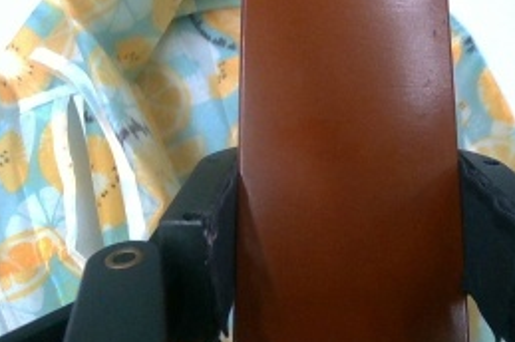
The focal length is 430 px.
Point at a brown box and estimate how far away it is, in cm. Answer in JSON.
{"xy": [344, 164], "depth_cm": 9.2}
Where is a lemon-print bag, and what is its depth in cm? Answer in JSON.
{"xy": [80, 171], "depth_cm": 20.7}
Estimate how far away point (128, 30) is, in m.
0.202
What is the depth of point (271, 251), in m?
0.089
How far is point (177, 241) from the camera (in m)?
0.071
